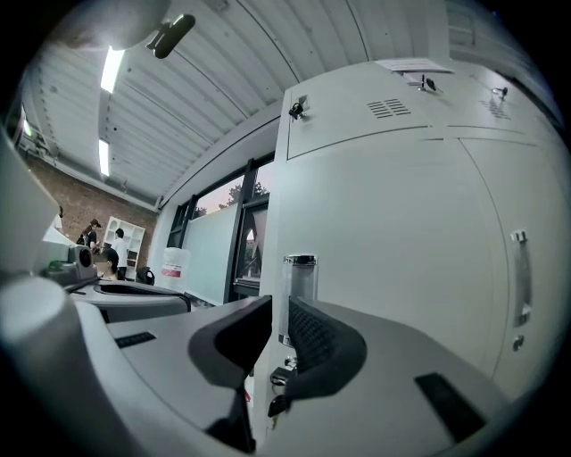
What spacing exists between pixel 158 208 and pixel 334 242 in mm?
4396

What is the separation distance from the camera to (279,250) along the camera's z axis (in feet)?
0.60

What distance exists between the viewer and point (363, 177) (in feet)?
0.50

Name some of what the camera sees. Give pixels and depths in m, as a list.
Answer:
- locker door (401, 251): 0.109 m

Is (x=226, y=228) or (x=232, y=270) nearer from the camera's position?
(x=232, y=270)

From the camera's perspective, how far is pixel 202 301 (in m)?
1.47

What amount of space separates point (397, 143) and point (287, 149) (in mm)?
189

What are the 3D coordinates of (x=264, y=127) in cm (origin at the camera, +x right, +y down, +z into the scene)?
(-20.1, -108.7, 122.1)

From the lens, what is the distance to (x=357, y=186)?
15.3 centimetres

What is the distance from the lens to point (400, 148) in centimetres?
13.3

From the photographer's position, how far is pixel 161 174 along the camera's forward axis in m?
2.07

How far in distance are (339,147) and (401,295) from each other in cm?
21.1

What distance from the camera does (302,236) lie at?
0.17m

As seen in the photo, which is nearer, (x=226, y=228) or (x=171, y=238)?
(x=226, y=228)

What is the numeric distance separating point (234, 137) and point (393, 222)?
187.0 centimetres

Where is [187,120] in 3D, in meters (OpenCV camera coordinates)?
(-1.216, -1.390, 1.223)

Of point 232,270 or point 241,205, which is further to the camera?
point 241,205

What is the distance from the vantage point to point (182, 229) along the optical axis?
218.9 cm
